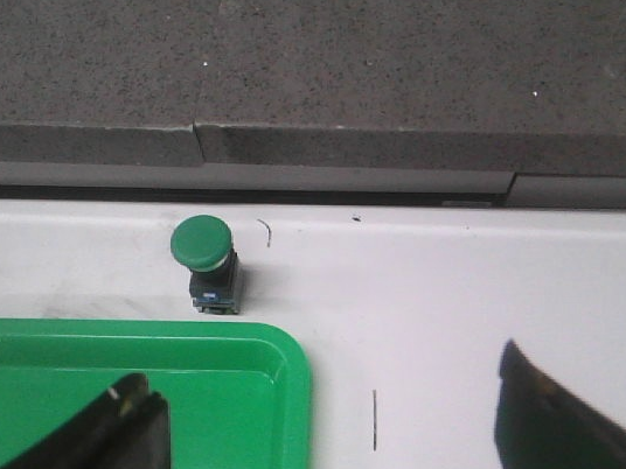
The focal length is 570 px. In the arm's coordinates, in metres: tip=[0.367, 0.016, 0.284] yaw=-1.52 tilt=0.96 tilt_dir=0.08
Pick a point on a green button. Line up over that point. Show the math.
Green button: pixel (201, 238)
Where the gripper would land: below the image
Gap right in the image ≈ -0.084 m
Gap up in the image ≈ 0.169 m
Image right, in the arm's axes = (cos(yaw), sin(yaw)) = (cos(-1.52), sin(-1.52)) = (0.051, -0.999)
Image up, in the arm's axes = (-sin(yaw), cos(yaw)) = (0.999, 0.051)
Move = gap right * image right + gap up * image up = -0.084 * (0.051, -0.999) + 0.169 * (0.999, 0.051) = (0.165, 0.093) m
New position = tip + move = (0.367, 0.016) + (0.165, 0.093) = (0.532, 0.109) m
Length of the move = sqrt(0.165^2 + 0.093^2) = 0.189 m
Already lined up (within 0.02 m)? 0.189 >= 0.02, so no
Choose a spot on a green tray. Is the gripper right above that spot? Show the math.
Green tray: pixel (232, 380)
Where the gripper would land: below the image
Gap right in the image ≈ -0.074 m
Gap up in the image ≈ 0.108 m
Image right, in the arm's axes = (cos(yaw), sin(yaw)) = (cos(-1.52), sin(-1.52)) = (0.051, -0.999)
Image up, in the arm's axes = (-sin(yaw), cos(yaw)) = (0.999, 0.051)
Move = gap right * image right + gap up * image up = -0.074 * (0.051, -0.999) + 0.108 * (0.999, 0.051) = (0.104, 0.079) m
New position = tip + move = (0.367, 0.016) + (0.104, 0.079) = (0.471, 0.095) m
Length of the move = sqrt(0.104^2 + 0.079^2) = 0.131 m
Lined up (within 0.02 m)? 0.131 >= 0.02, so no
